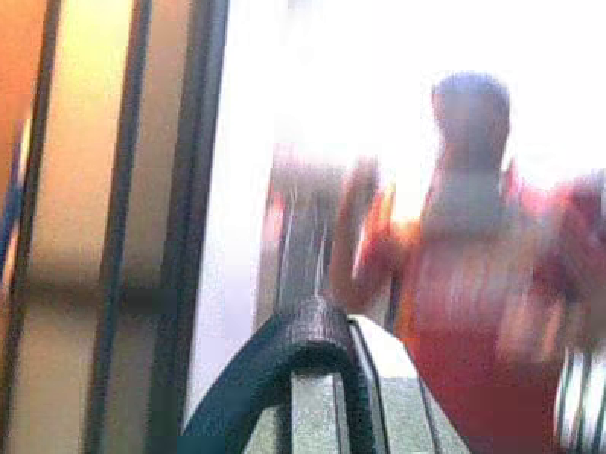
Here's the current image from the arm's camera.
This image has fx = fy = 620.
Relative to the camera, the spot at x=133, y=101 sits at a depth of 1.009 metres.
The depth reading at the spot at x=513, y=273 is 1.095 metres.
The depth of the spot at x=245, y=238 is 1.198 metres.
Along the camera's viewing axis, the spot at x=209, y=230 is 1.096 metres out.
